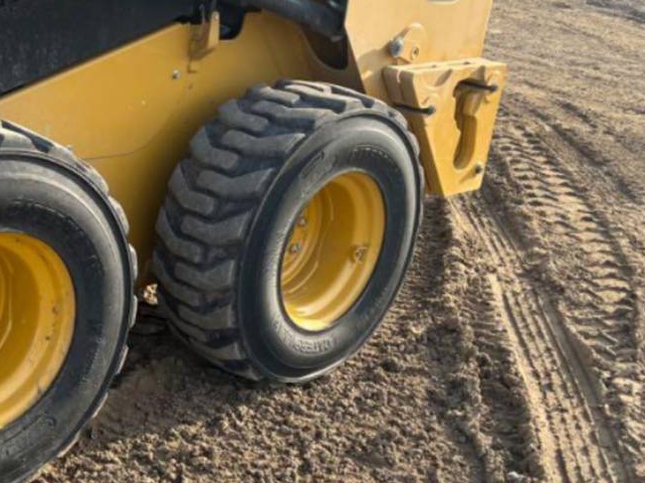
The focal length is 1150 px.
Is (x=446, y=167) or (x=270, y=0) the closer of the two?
(x=270, y=0)

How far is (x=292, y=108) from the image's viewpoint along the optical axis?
12.8ft

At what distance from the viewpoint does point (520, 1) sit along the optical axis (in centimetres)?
1299

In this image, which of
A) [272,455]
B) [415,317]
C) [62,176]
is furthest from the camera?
[415,317]

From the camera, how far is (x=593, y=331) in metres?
4.88

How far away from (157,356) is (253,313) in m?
0.53

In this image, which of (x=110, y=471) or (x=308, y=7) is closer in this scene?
(x=110, y=471)

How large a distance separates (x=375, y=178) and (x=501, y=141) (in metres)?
3.14

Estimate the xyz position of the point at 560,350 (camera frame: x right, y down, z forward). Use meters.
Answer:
(0.94, 0.44, 4.70)

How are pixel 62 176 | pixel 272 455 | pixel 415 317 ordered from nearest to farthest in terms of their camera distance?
1. pixel 62 176
2. pixel 272 455
3. pixel 415 317

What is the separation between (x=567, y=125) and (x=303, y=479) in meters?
4.60

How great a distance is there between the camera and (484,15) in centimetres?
486

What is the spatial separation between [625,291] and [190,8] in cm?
245

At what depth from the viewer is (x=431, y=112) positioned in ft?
15.1

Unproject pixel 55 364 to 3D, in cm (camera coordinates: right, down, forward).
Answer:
(-78, 36, 331)

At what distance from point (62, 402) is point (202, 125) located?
4.02 ft

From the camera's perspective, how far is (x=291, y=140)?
3775mm

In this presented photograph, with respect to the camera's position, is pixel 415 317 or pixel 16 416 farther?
pixel 415 317

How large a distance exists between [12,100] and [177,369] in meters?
1.18

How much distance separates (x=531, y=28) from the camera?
1129 centimetres

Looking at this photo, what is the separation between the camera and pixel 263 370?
13.0 ft

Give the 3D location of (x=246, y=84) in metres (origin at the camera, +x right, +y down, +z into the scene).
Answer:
(-0.28, -0.56, 4.23)

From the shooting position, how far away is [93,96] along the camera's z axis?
12.1 feet
